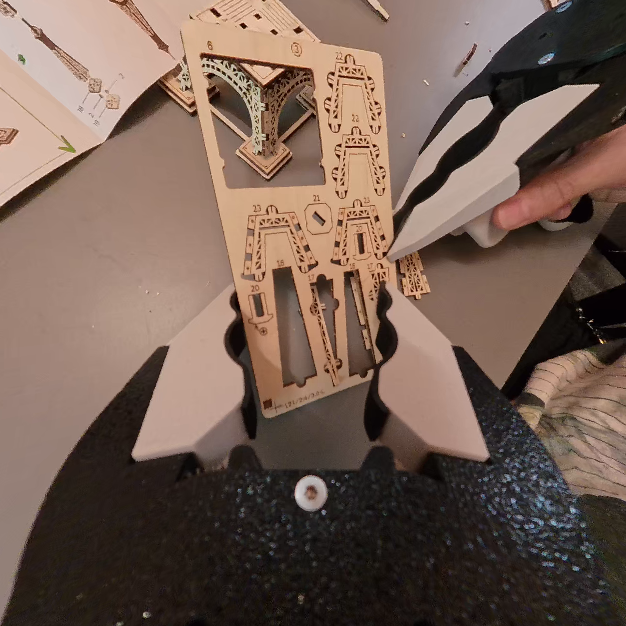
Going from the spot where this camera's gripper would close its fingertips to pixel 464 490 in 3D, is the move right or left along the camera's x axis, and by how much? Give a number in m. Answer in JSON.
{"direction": "right", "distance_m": 0.031}

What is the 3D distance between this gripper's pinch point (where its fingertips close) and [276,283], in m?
0.02

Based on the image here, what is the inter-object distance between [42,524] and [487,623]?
77 mm

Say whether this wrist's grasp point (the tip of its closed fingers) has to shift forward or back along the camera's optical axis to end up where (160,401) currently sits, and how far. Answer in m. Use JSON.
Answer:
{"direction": "back", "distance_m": 0.081}

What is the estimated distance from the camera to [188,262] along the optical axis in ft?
0.49

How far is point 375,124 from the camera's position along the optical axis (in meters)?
0.13

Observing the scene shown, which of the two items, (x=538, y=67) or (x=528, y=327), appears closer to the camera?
(x=538, y=67)

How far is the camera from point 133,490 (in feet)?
0.18

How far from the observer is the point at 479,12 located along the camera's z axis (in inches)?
8.82

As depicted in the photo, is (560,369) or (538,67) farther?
(560,369)

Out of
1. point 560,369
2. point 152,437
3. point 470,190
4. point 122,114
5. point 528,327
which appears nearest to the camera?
point 152,437

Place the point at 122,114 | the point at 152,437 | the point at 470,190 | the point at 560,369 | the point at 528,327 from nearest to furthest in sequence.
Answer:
the point at 152,437, the point at 470,190, the point at 122,114, the point at 528,327, the point at 560,369

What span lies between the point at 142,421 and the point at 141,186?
14.0cm

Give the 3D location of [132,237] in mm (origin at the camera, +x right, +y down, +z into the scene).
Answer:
(-99, -42, 144)

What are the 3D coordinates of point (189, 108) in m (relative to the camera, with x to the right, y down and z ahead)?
(-0.074, -0.122, 0.157)

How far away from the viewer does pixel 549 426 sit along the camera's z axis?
19.5 centimetres

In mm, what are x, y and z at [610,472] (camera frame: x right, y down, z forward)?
(186, 100, 164)

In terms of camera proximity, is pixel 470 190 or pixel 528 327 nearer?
pixel 470 190

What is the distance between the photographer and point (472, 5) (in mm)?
224

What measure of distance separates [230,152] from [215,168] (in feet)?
0.24

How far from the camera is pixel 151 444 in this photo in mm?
62

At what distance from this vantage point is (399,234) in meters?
0.14

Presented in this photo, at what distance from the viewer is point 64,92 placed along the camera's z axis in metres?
0.14

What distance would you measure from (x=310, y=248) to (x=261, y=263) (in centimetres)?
2.5

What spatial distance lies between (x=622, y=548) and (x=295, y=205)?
251mm

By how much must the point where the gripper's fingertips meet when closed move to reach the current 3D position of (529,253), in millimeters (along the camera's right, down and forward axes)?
(164, -31, 46)

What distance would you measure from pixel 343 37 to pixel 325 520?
10.99 inches
